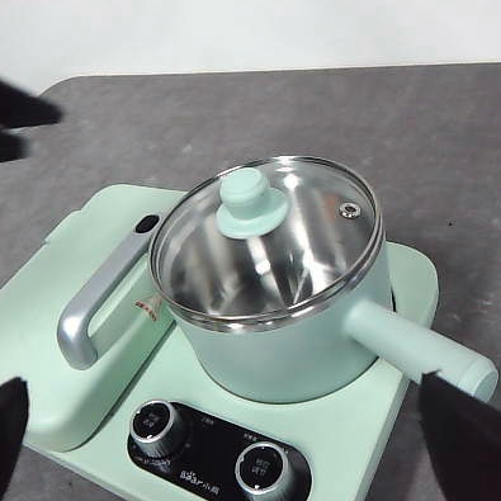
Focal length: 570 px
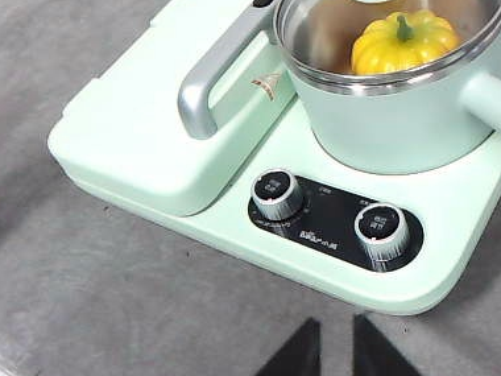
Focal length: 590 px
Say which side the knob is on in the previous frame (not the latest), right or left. Left.
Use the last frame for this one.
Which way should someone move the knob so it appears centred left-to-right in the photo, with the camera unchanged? Left.
